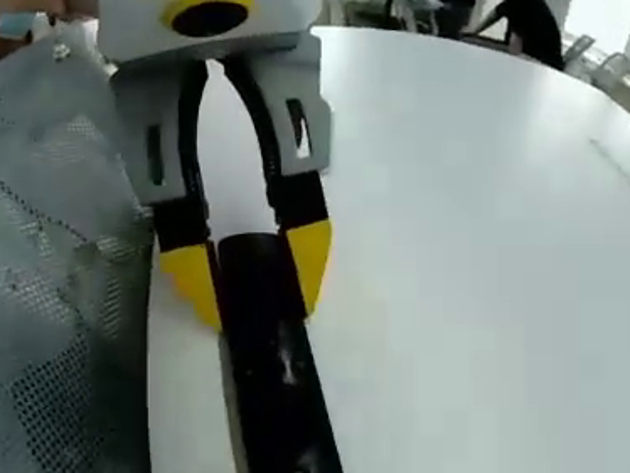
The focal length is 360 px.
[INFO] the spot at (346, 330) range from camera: 17.4 centimetres
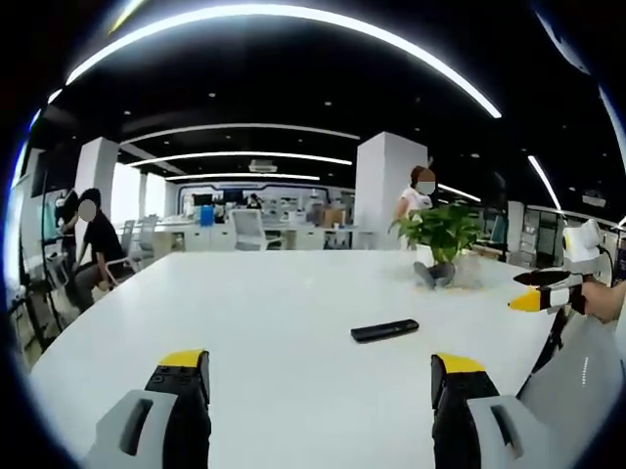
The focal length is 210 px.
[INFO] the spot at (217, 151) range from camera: 377.4 centimetres
